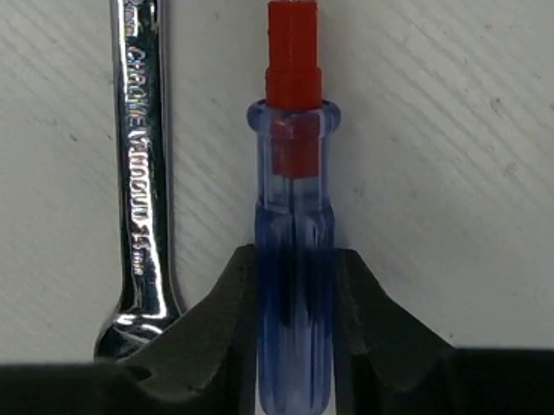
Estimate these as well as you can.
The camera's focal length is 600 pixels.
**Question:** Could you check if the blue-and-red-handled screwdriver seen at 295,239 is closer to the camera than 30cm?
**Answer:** yep

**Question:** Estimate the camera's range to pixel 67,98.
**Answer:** 14.0cm

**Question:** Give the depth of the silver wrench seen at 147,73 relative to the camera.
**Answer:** 13.4cm

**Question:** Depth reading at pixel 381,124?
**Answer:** 13.8cm

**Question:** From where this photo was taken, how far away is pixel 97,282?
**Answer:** 15.6cm

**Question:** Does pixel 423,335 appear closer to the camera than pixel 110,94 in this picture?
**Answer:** yep

